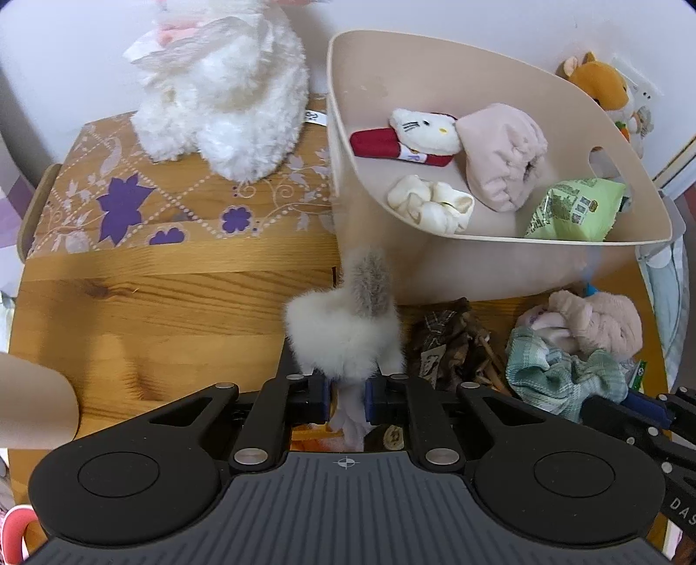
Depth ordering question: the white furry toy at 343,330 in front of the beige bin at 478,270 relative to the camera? Yes
